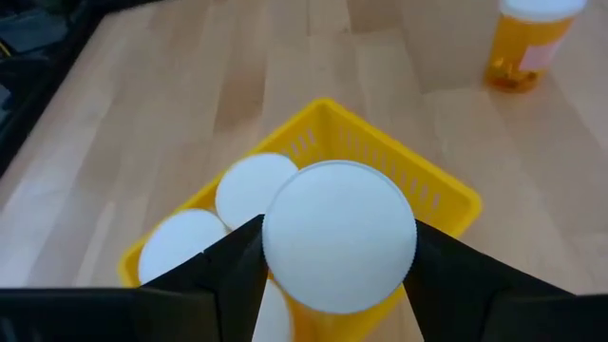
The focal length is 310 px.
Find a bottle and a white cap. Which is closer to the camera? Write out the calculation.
Bottle: at (535, 22), depth: about 18.5 cm
White cap: at (338, 227), depth: about 8.2 cm
Comparison: 8.2 < 18.5
Answer: white cap
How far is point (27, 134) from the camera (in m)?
0.353
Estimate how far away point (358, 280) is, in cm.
7.7
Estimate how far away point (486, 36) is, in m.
0.270
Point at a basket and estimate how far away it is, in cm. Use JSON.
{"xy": [324, 134], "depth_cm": 20.4}
